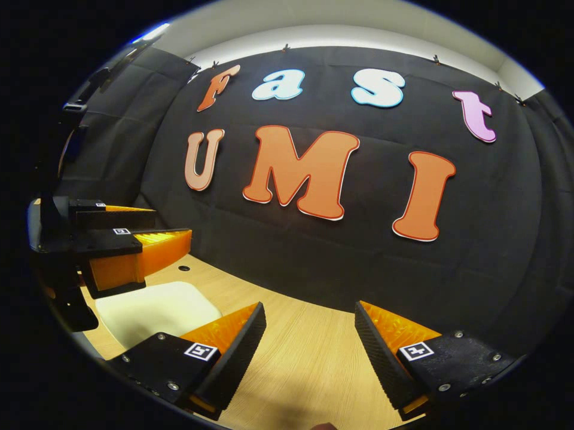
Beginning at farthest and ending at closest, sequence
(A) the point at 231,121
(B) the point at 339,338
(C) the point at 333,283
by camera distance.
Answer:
(A) the point at 231,121
(C) the point at 333,283
(B) the point at 339,338

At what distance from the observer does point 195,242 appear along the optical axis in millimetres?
809

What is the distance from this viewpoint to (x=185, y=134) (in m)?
0.81

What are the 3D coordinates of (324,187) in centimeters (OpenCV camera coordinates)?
(11.1, -9.4, 55.3)

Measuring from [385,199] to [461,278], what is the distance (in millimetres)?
417

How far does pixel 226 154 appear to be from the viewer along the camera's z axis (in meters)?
0.70

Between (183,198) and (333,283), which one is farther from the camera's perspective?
(183,198)

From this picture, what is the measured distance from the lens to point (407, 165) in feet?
1.50

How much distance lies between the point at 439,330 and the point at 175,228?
4.242ft

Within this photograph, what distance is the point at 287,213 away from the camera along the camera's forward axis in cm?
61.3

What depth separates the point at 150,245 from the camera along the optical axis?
13.1 cm

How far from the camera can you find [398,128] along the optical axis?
45.5 cm

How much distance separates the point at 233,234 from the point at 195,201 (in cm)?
26.0

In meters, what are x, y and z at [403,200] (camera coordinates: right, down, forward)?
(0.329, -0.050, 0.471)

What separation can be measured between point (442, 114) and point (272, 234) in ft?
2.50

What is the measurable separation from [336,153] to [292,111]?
0.25m

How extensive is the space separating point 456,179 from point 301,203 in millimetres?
502

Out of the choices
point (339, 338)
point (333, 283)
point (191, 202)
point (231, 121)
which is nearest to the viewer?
point (339, 338)

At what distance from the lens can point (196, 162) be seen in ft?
2.51

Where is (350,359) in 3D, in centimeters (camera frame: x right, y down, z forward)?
(15.1, 43.0, 34.3)

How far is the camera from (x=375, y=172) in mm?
496

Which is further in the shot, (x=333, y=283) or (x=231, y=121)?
(x=231, y=121)

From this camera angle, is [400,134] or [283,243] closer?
[400,134]
